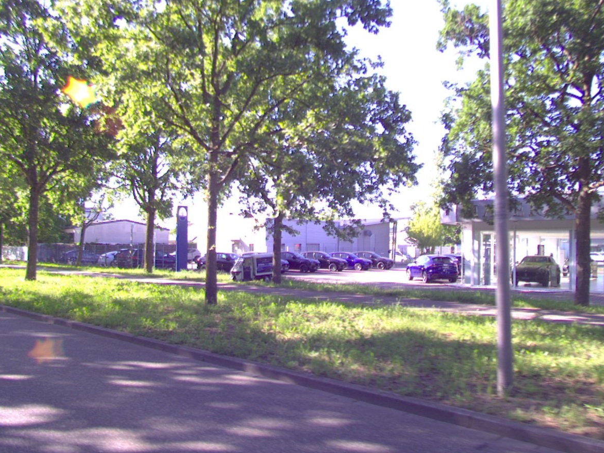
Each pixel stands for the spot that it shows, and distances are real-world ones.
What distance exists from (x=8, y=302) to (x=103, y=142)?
9686mm

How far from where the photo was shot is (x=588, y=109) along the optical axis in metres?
11.4

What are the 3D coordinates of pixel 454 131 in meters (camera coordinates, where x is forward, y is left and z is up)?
(13.46, -4.06, 2.45)

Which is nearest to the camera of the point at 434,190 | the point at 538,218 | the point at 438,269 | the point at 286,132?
the point at 286,132

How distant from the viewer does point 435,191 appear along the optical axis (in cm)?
6521

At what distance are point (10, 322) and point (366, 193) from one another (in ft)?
41.8

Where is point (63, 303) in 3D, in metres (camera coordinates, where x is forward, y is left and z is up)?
(12.79, 5.87, -1.85)

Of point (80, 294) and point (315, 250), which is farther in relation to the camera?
point (315, 250)

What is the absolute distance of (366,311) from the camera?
1113cm

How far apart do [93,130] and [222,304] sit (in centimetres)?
1006

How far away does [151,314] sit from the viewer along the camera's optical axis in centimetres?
1123

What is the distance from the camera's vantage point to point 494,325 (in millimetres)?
9093

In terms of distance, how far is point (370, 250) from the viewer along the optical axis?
60.7 m

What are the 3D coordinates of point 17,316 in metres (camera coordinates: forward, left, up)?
(12.16, 6.64, -2.06)

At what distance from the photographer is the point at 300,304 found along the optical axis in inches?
495

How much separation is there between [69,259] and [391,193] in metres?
37.7

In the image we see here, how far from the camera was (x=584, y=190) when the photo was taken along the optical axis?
13.6 m

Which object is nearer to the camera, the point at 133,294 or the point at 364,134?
the point at 364,134

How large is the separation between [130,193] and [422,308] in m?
26.9

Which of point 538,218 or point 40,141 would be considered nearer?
point 40,141

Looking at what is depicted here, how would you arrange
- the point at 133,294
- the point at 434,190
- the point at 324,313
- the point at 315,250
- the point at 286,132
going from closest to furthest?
the point at 324,313
the point at 286,132
the point at 133,294
the point at 315,250
the point at 434,190

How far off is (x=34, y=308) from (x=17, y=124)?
9.93 m

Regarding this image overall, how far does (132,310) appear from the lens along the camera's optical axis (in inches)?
437
